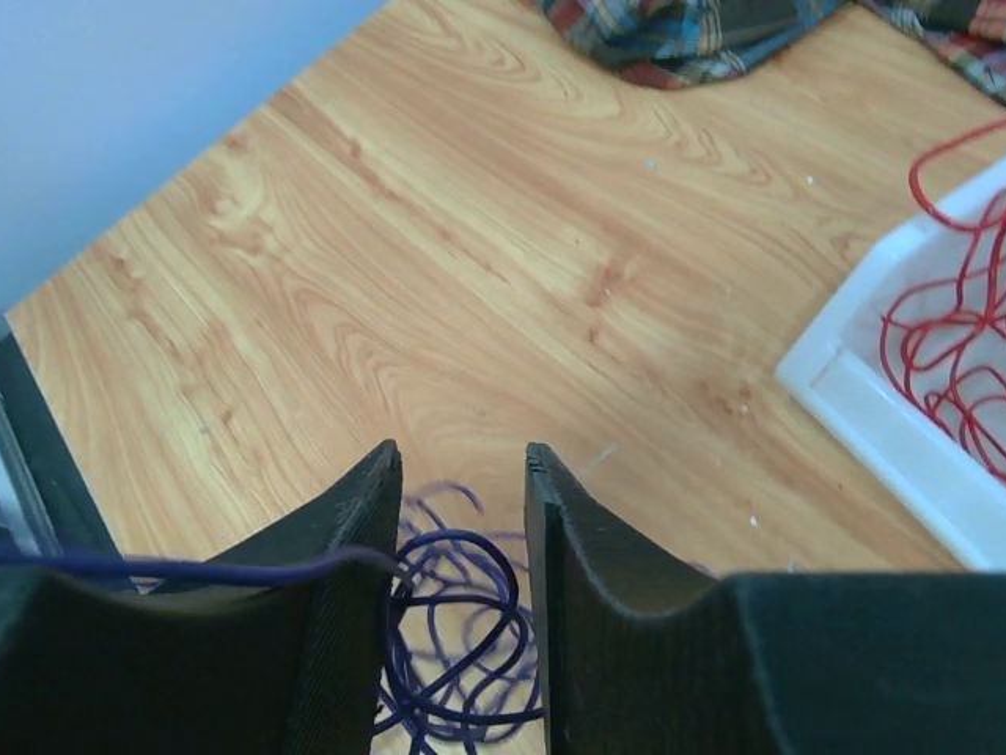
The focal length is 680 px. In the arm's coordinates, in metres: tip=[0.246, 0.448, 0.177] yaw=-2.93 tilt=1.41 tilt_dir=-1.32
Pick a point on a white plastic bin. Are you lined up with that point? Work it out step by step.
White plastic bin: at (962, 504)
Spot straight below the gripper: (580, 609)
Gap right in the picture: about 0.138 m
Gap up in the picture: about 0.018 m
Picture right, in the arm's axes = (cos(yaw), sin(yaw)) = (cos(-2.93), sin(-2.93)) = (-0.978, -0.210)
Picture up, in the arm's axes = (-sin(yaw), cos(yaw)) = (0.210, -0.978)
Move = gap right * picture right + gap up * picture up = 0.138 * (-0.978, -0.210) + 0.018 * (0.210, -0.978) = (-0.131, -0.047) m
Goal = tip + move = (0.246, 0.448) + (-0.131, -0.047) = (0.115, 0.401) m
Distance to move = sqrt((-0.131)^2 + (-0.047)^2) = 0.139 m
Lined up (within 0.02 m)? 0.139 >= 0.02, so no
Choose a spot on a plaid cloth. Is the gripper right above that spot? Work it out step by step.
Plaid cloth: at (671, 43)
Spot straight below the gripper: (580, 609)
Gap right in the picture: about 0.080 m
Gap up in the picture: about 0.307 m
Picture right, in the arm's axes = (cos(yaw), sin(yaw)) = (cos(-2.93), sin(-2.93)) = (-0.978, -0.210)
Picture up, in the arm's axes = (-sin(yaw), cos(yaw)) = (0.210, -0.978)
Move = gap right * picture right + gap up * picture up = 0.080 * (-0.978, -0.210) + 0.307 * (0.210, -0.978) = (-0.014, -0.317) m
Goal = tip + move = (0.246, 0.448) + (-0.014, -0.317) = (0.232, 0.131) m
Distance to move = sqrt((-0.014)^2 + (-0.317)^2) = 0.317 m
Lined up (within 0.02 m)? 0.317 >= 0.02, so no
